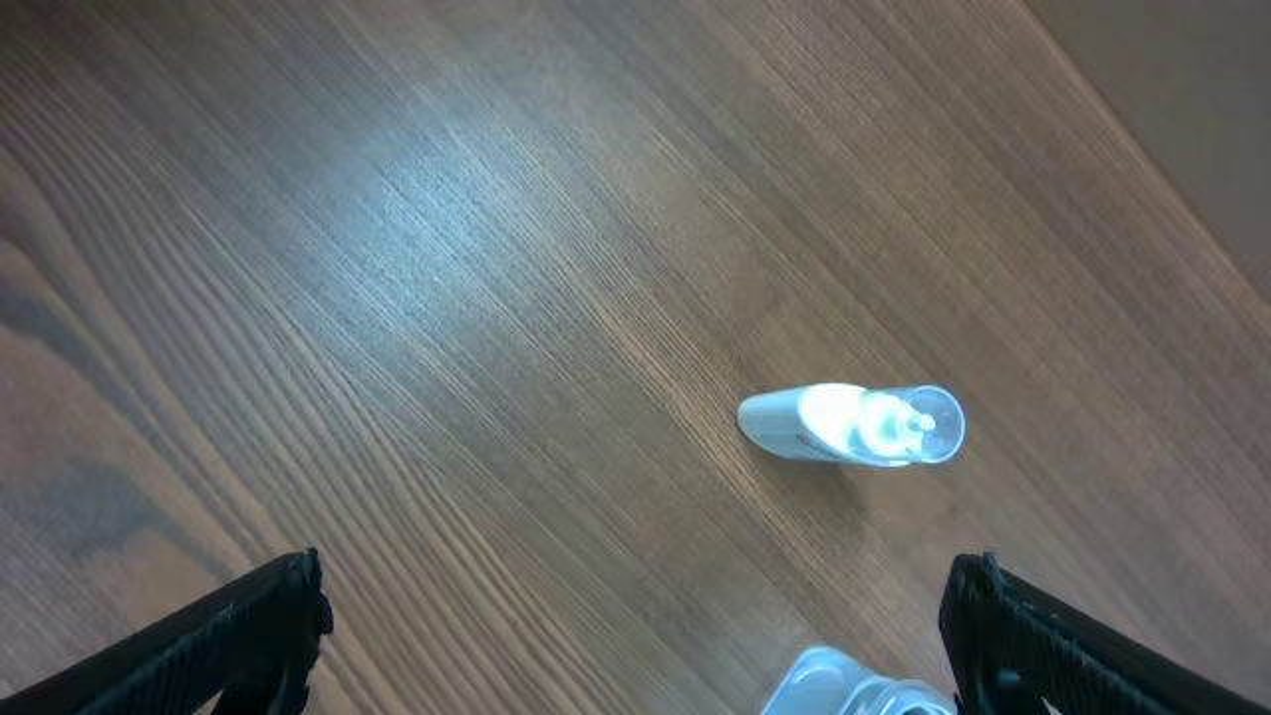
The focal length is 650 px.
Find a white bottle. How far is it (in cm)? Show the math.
Location: (831, 420)
Edges: (851, 461), (852, 385)
Size in pixels = sqrt((852 - 851)^2 + (461 - 385)^2) = 76 px
True size: about 3.3 cm
Depth = focal length * true size / size in pixels = 650 * 3.3 / 76 = 28.2 cm
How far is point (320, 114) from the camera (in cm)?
35.8
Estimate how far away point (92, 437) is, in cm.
31.8
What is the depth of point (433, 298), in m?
0.356
